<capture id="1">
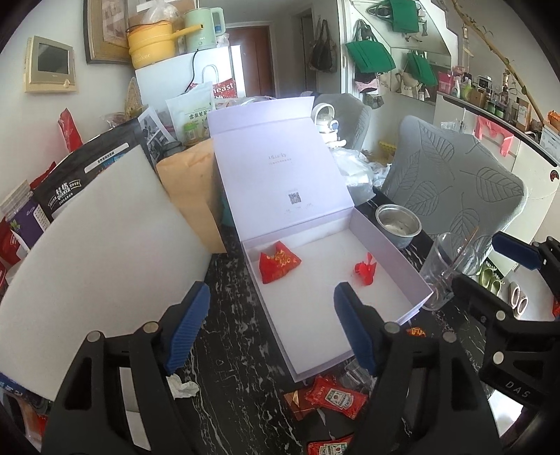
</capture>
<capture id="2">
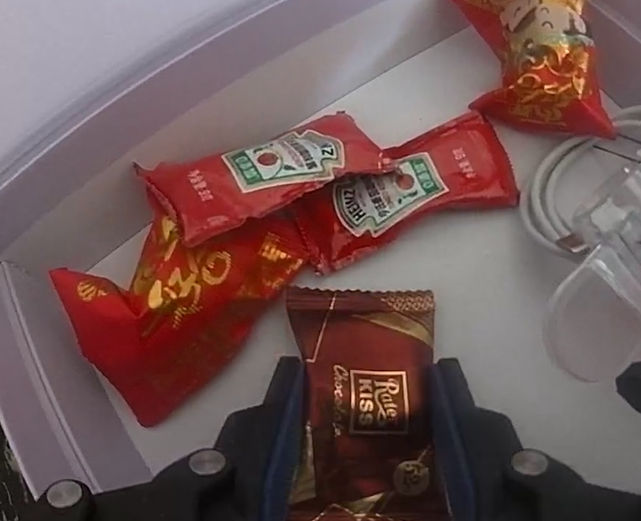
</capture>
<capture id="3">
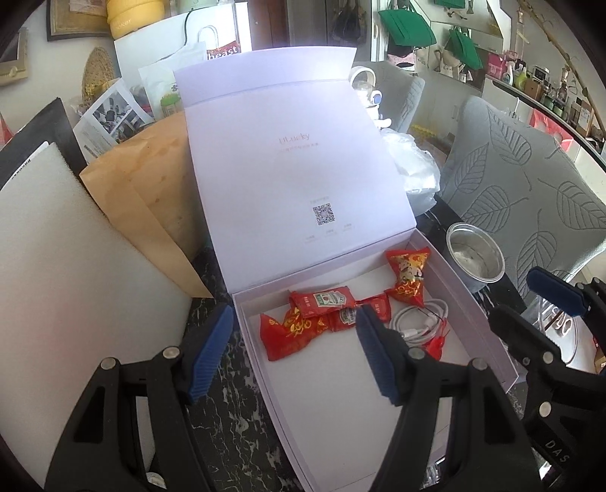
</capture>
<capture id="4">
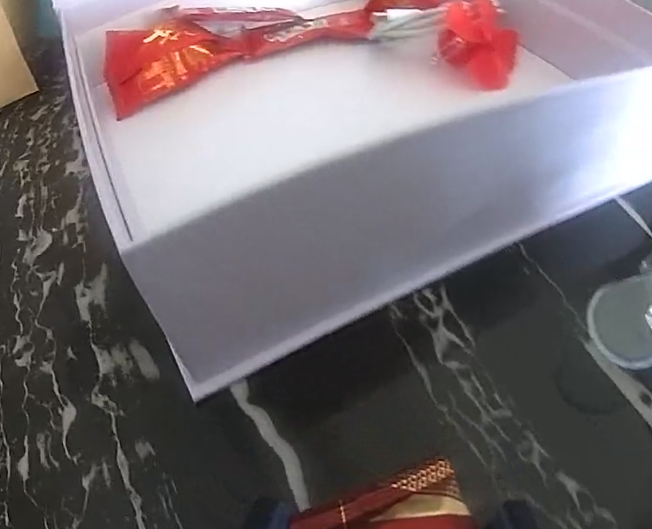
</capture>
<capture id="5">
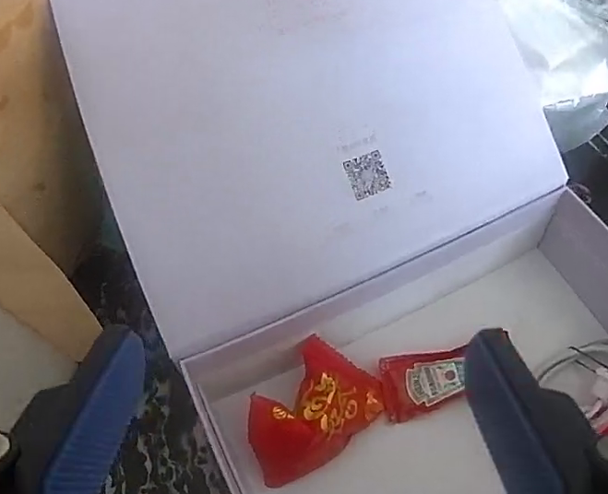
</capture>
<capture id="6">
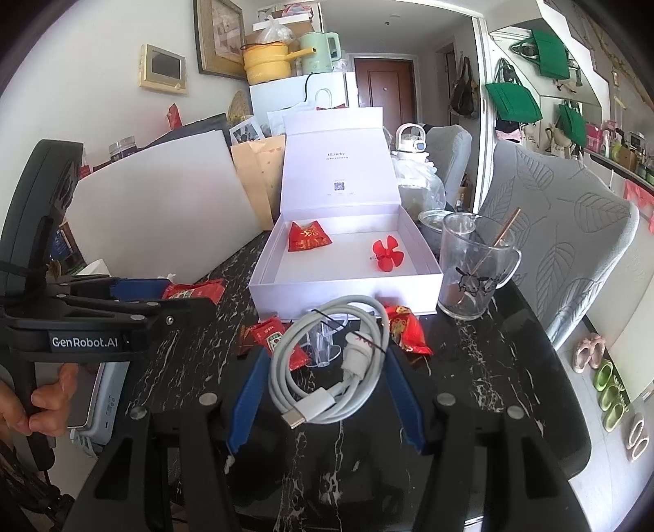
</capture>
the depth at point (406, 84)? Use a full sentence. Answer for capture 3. The range from the camera to point (406, 84) is 15.7 inches.
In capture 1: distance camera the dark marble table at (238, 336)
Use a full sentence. The photo places the dark marble table at (238, 336) at a depth of 11.0 inches.
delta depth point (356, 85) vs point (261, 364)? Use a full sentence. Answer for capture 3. The range offset of point (356, 85) beyond point (261, 364) is 6.5 inches.
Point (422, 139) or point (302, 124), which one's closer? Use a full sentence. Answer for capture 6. Comparing how far point (302, 124) and point (422, 139) are from the camera, the nearer is point (302, 124).
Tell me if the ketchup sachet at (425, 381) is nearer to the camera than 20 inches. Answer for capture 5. yep
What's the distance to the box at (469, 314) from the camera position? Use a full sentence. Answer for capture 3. The range from the camera to the box at (469, 314) is 7.6 inches.
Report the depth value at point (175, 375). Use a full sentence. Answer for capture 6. Point (175, 375) lies at roughly 9.7 inches from the camera.
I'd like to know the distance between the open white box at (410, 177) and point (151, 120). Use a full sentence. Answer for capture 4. distance from the open white box at (410, 177) to point (151, 120) is roughly 6.3 inches
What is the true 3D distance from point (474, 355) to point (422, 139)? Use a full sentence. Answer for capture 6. distance from point (474, 355) to point (422, 139) is roughly 23.6 inches
